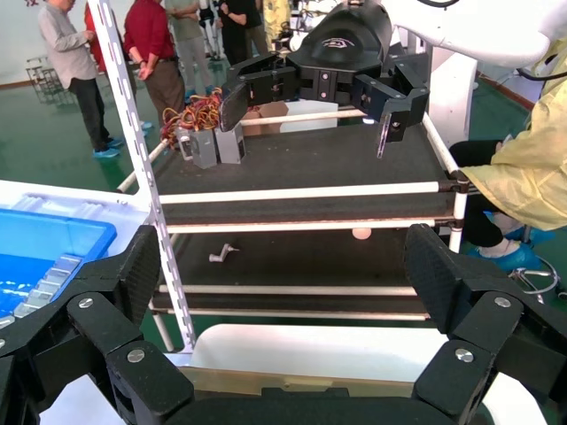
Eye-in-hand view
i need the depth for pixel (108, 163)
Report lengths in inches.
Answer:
Looks like 153.2 in.
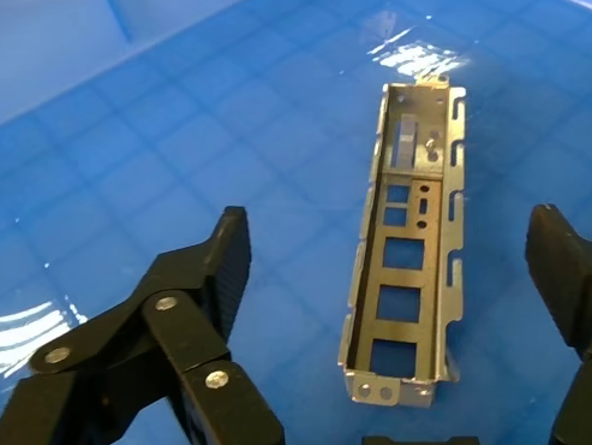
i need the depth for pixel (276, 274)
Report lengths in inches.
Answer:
Looks like 7.9 in.
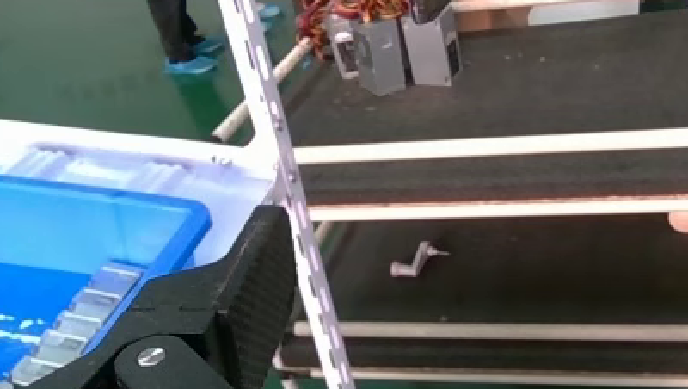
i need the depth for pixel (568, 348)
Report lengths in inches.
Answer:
Looks like 51.7 in.
